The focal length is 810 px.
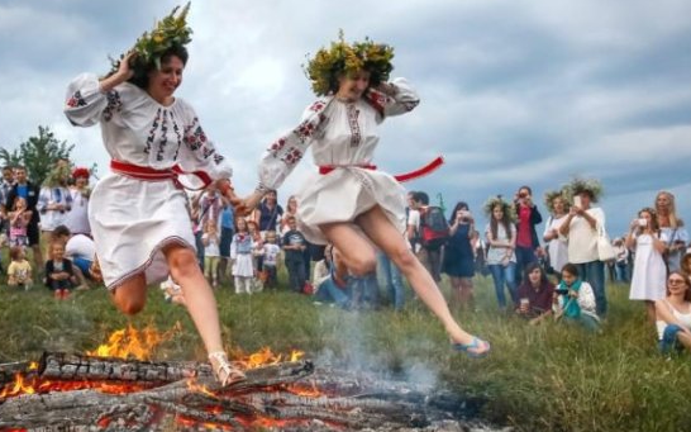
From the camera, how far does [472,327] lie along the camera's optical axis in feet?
30.8

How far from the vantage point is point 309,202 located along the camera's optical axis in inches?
269

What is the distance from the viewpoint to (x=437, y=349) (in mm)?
8217

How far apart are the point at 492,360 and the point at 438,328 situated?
5.29ft

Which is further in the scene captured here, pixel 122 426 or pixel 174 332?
pixel 174 332

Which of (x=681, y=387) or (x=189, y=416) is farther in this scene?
(x=681, y=387)

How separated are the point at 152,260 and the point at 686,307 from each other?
6094mm

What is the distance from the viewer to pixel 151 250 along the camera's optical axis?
559 cm

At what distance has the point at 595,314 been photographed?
1032 centimetres

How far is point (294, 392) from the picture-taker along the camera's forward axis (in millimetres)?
6364

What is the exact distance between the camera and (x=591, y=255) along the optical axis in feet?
36.8

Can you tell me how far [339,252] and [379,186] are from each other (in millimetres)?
635

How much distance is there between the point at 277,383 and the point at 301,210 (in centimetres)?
149

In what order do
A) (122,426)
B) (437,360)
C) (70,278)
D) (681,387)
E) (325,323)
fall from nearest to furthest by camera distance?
1. (122,426)
2. (681,387)
3. (437,360)
4. (325,323)
5. (70,278)

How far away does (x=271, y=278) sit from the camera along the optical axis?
14045 millimetres

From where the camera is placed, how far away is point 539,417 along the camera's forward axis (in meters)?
5.80

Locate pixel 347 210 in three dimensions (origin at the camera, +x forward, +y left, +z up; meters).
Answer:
(6.61, -0.02, 0.04)

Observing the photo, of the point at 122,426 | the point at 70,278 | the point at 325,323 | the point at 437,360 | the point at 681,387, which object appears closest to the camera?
the point at 122,426

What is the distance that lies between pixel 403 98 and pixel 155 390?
3.17m

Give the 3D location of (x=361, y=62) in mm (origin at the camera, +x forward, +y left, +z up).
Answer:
(6645, -129, 1252)

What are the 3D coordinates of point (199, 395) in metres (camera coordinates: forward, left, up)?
(5.59, 1.01, -1.24)

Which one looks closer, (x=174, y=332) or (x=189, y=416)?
(x=189, y=416)

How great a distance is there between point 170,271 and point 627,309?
8.21 metres
